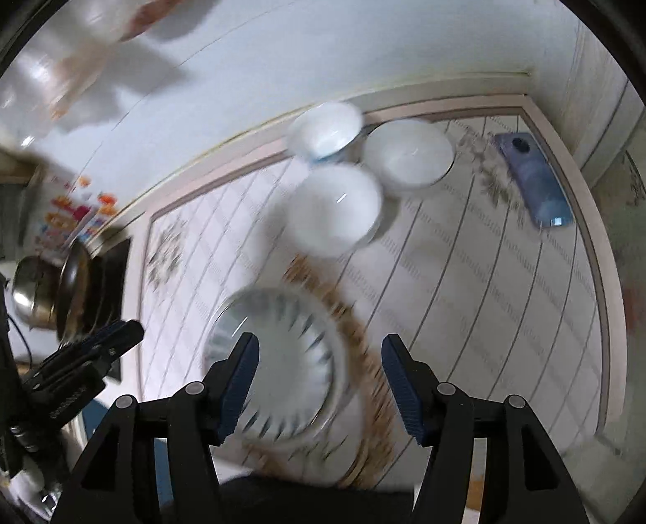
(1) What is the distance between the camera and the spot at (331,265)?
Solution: 0.323 m
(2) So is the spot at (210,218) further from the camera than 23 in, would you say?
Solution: Nope
